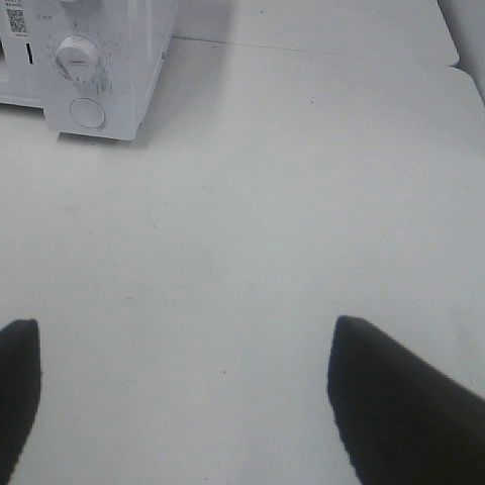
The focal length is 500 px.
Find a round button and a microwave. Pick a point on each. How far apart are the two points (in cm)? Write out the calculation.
Round button: at (88, 113), depth ≈ 50.1 cm
Microwave: at (79, 60), depth ≈ 43.9 cm
Gap across the image ≈ 3.3 cm
Depth gap = 50.1 - 43.9 = 6.2 cm
Total distance = √(gap across the image² + depth gap²) = √(3.3² + 6.2²) = 7.0 cm
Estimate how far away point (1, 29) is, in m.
0.455
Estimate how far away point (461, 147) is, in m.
0.562
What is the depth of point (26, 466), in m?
0.330
